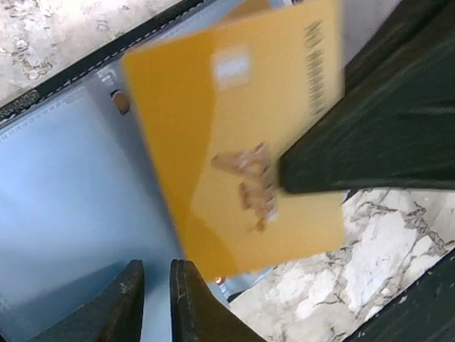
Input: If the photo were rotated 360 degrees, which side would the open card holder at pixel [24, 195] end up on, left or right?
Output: left
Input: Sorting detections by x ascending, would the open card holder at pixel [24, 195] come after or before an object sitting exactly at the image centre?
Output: before
